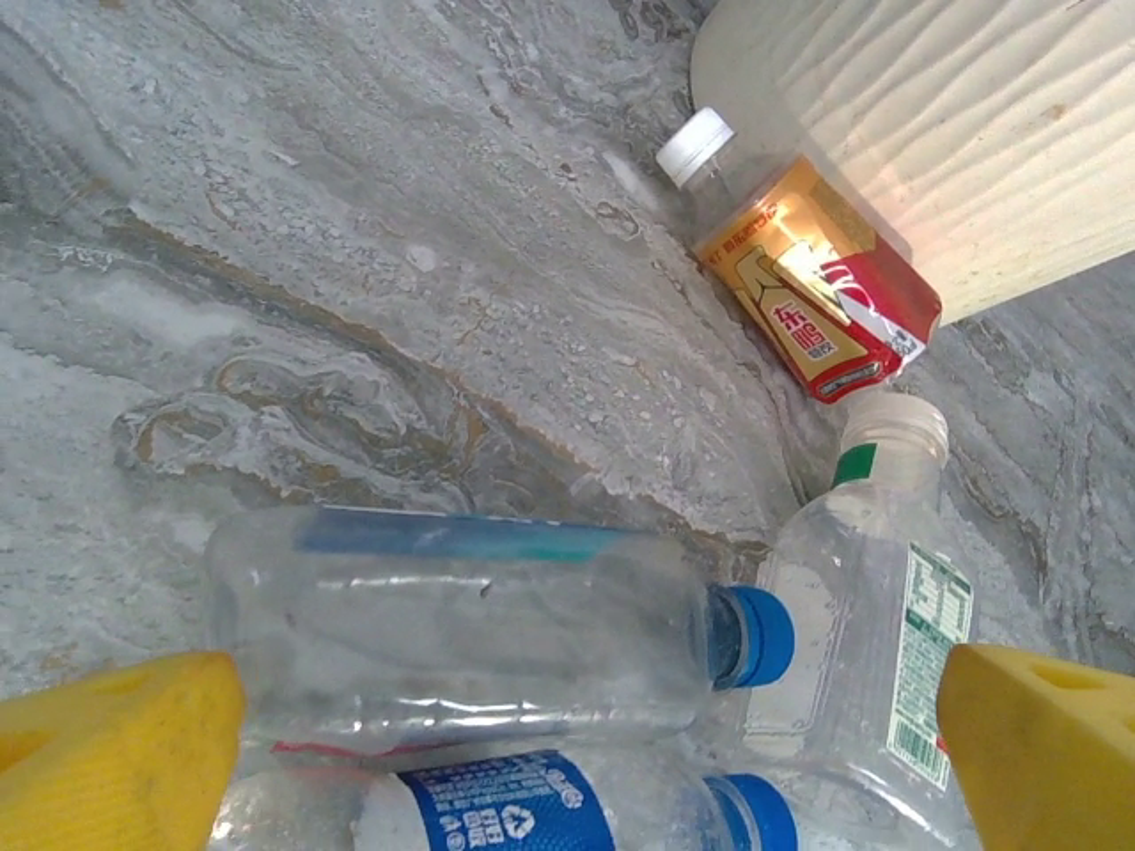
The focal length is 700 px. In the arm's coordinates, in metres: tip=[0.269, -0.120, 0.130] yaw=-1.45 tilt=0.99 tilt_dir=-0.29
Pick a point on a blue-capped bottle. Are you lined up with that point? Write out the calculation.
Blue-capped bottle: pixel (589, 798)
Where the gripper would land if lowered straight down: (359, 711)
Offset right in the image ≈ 0.041 m
Offset up in the image ≈ -0.019 m
Image right, in the arm's axes = (cos(yaw), sin(yaw)) = (cos(-1.45), sin(-1.45)) = (0.121, -0.993)
Image up, in the arm's axes = (-sin(yaw), cos(yaw)) = (0.993, 0.121)
Move = offset right × image right + offset up × image up = 0.041 × (0.121, -0.993) + (-0.019) × (0.993, 0.121) = (-0.014, -0.043) m
Goal = tip + move = (0.269, -0.120) + (-0.014, -0.043) = (0.255, -0.163) m
Length of the move = √((-0.014)² + (-0.043)²) = 0.045 m
Lined up (within 0.02 m)? 0.045 ≥ 0.02, so no
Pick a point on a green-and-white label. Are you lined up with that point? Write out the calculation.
Green-and-white label: pixel (940, 594)
Where the gripper would land if lowered straight down: (359, 711)
Offset right in the image ≈ 0.166 m
Offset up in the image ≈ 0.036 m
Image right, in the arm's axes = (cos(yaw), sin(yaw)) = (cos(-1.45), sin(-1.45)) = (0.121, -0.993)
Image up, in the arm's axes = (-sin(yaw), cos(yaw)) = (0.993, 0.121)
Move = offset right × image right + offset up × image up = 0.166 × (0.121, -0.993) + 0.036 × (0.993, 0.121) = (0.056, -0.160) m
Goal = tip + move = (0.269, -0.120) + (0.056, -0.160) = (0.325, -0.280) m
Length of the move = √(0.056² + (-0.160)²) = 0.170 m
Lined up (within 0.02 m)? 0.170 ≥ 0.02, so no
